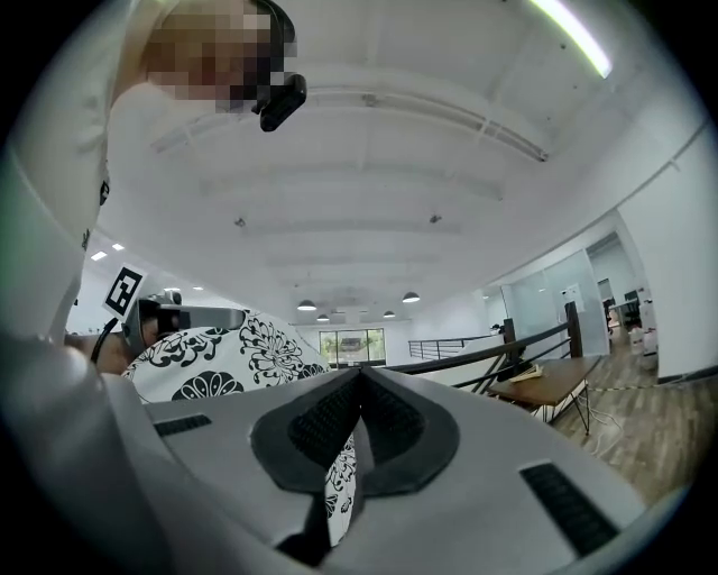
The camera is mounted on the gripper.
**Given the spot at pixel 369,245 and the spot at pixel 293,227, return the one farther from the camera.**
spot at pixel 369,245

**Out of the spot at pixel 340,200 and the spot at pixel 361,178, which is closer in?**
spot at pixel 361,178

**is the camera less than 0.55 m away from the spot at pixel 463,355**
No

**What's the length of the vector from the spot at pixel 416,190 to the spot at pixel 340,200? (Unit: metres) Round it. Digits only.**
1.4

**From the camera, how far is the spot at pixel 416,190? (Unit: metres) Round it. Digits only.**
2.8

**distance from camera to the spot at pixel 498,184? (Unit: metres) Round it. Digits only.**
2.4

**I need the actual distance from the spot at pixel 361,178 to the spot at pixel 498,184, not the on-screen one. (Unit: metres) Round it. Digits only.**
2.6

